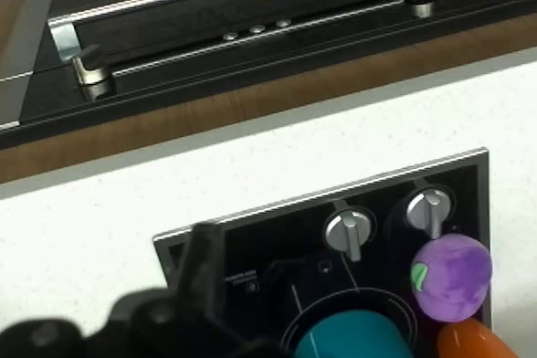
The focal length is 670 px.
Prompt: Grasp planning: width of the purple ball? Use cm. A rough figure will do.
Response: 7

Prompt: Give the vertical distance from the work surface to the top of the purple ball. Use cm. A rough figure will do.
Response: 7

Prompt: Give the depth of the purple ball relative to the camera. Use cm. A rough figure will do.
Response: 57

